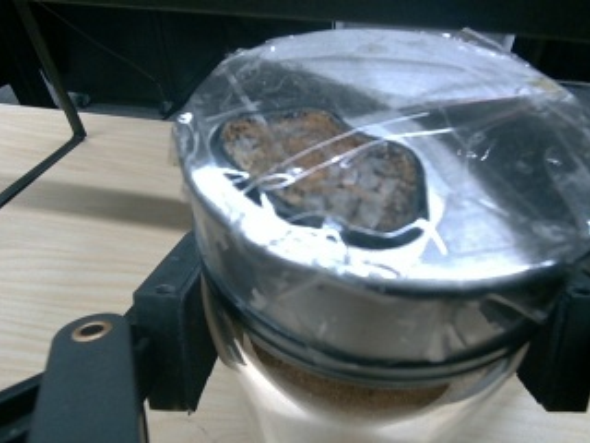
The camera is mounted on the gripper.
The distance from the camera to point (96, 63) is 154.4 cm.
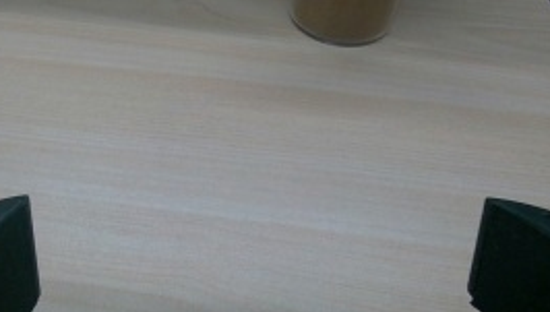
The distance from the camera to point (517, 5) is 30.9 cm.
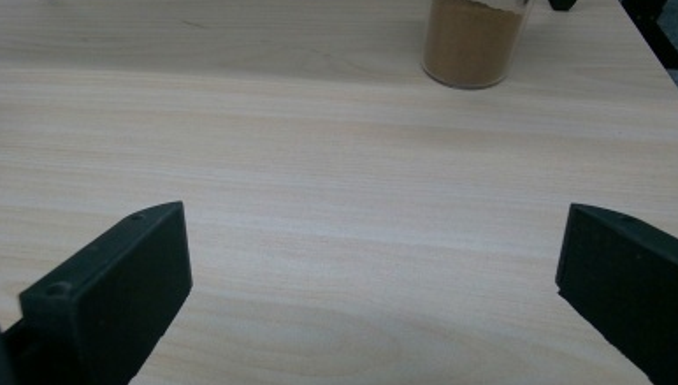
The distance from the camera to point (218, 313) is 16.2 cm.
